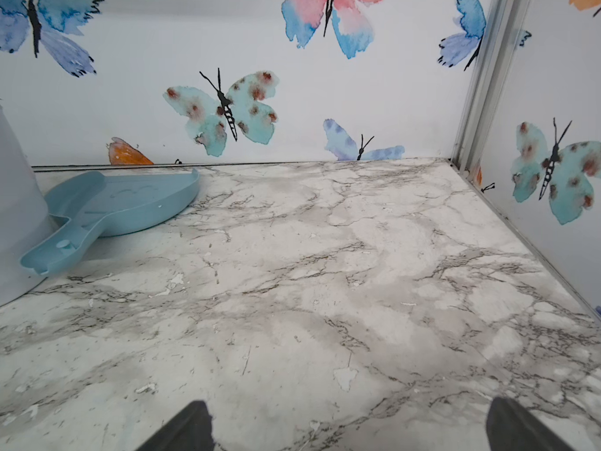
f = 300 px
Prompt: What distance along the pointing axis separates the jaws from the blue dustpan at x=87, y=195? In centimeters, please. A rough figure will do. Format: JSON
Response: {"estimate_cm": 27}

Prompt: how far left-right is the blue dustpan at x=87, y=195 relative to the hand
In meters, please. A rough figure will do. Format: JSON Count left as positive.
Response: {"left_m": 0.30}

